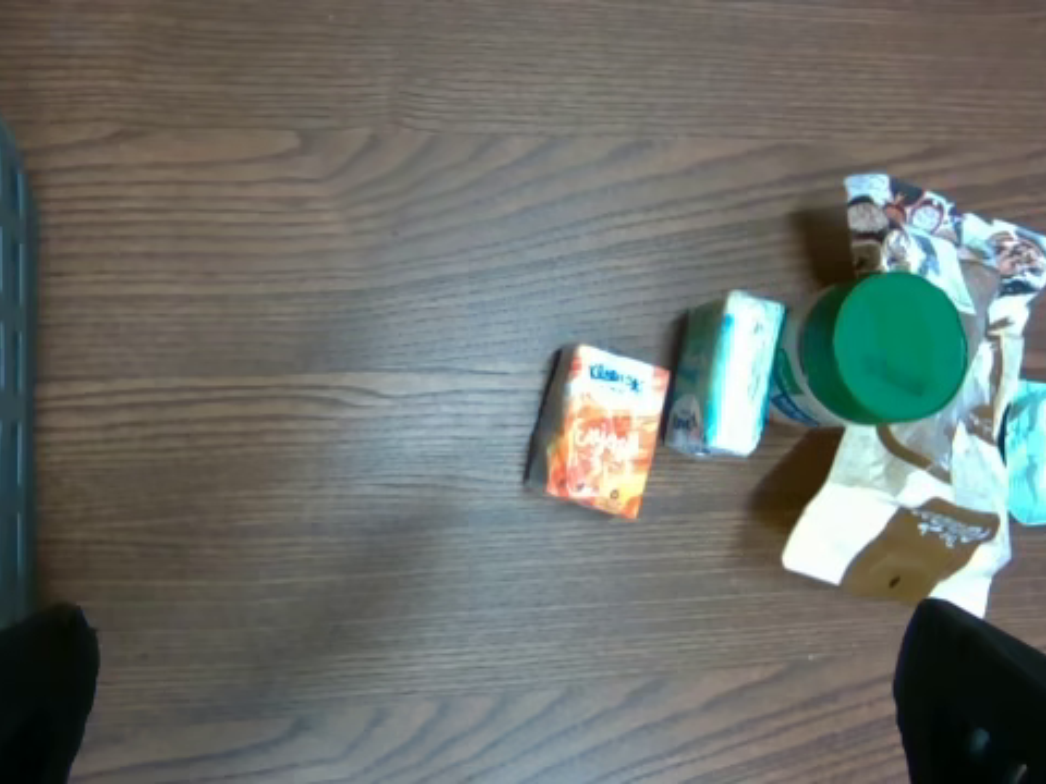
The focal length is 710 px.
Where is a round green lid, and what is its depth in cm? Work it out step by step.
Pixel: (883, 349)
Edges: (804, 370), (961, 331)
Size in the image = √((961 − 804)² + (370 − 331)²) = 162 px
Actual size ≈ 6.9 cm
Distance = focal length × actual size / size in the image = 710 × 6.9 / 162 = 30.2 cm
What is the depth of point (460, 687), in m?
0.346
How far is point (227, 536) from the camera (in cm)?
33.4
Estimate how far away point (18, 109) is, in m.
0.333
